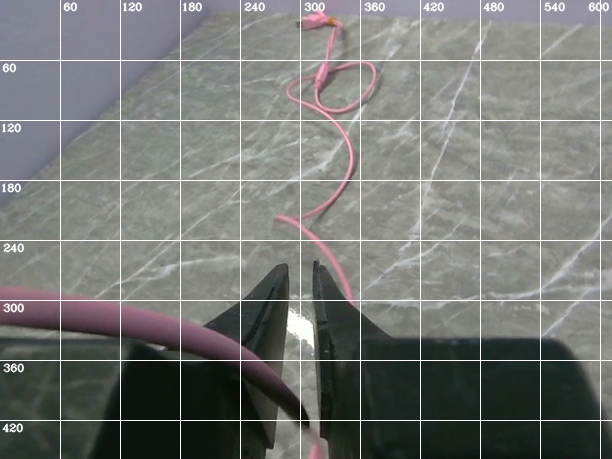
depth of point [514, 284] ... 10.7 in.
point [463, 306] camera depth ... 10.9 in.
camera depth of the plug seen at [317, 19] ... 22.3 in.
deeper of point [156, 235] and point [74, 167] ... Point [74, 167].
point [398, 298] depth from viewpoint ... 11.7 in.
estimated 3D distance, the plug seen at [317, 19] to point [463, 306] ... 18.8 in.
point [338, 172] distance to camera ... 15.5 in.
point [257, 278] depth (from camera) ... 14.0 in.
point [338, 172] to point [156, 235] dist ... 8.5 in.
